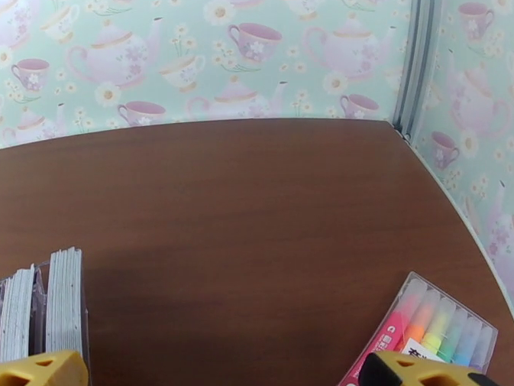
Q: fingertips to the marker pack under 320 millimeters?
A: yep
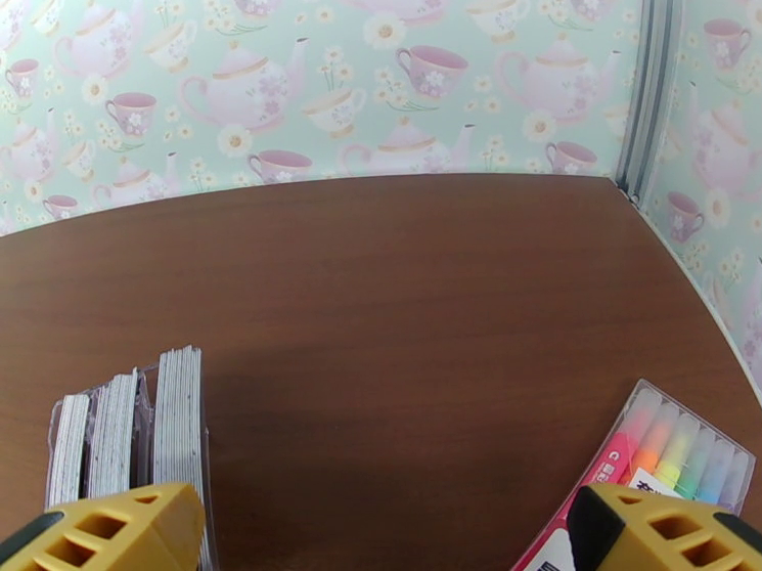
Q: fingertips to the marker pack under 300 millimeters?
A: yep
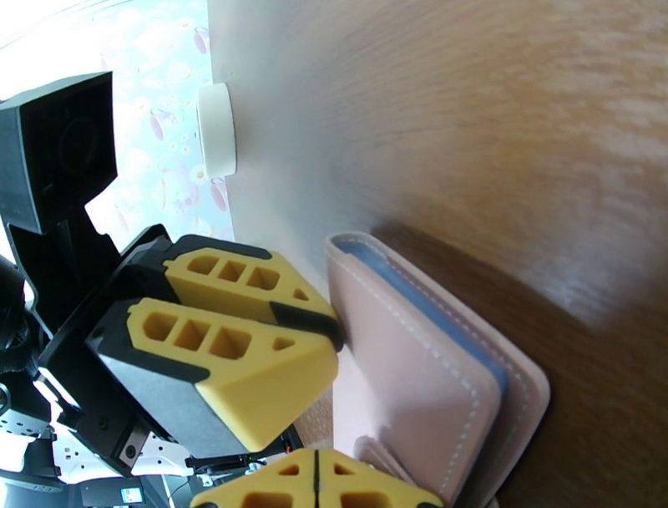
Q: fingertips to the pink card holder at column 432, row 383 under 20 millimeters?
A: nope
